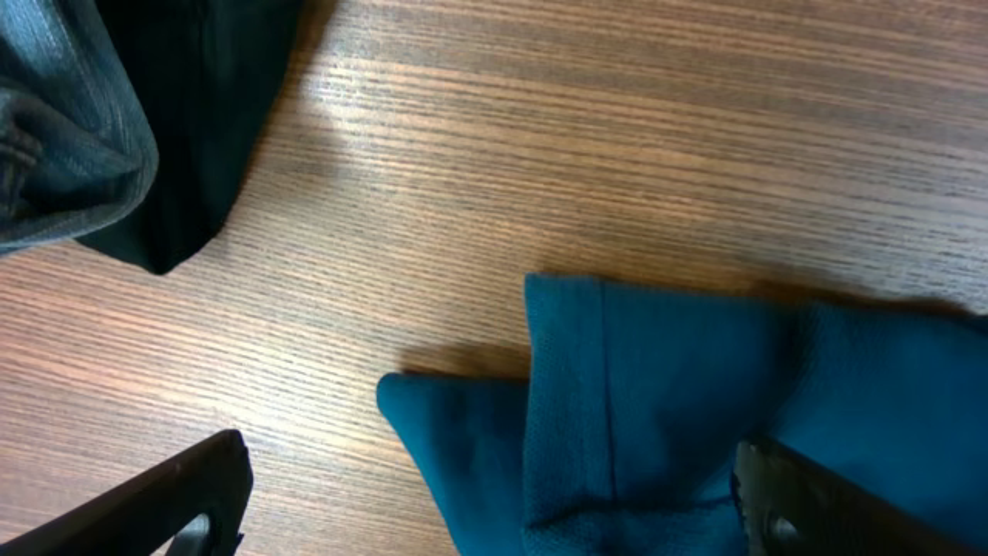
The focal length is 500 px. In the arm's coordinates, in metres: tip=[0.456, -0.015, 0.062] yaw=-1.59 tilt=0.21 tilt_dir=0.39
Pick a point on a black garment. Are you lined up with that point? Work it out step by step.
Black garment: pixel (204, 48)
Spot straight below the gripper: (510, 328)
Gap right in the picture: about -0.076 m
Gap up in the picture: about 0.081 m
Picture right, in the arm's axes = (cos(yaw), sin(yaw)) = (cos(-1.59), sin(-1.59)) = (-0.019, -1.000)
Picture up, in the arm's axes = (-sin(yaw), cos(yaw)) = (1.000, -0.019)
Move = gap right * picture right + gap up * picture up = -0.076 * (-0.019, -1.000) + 0.081 * (1.000, -0.019) = (0.082, 0.074) m
Goal = tip + move = (0.456, -0.015) + (0.082, 0.074) = (0.538, 0.059) m
Length of the move = sqrt(0.082^2 + 0.074^2) = 0.110 m
Lined up (within 0.02 m)? 0.110 >= 0.02, so no
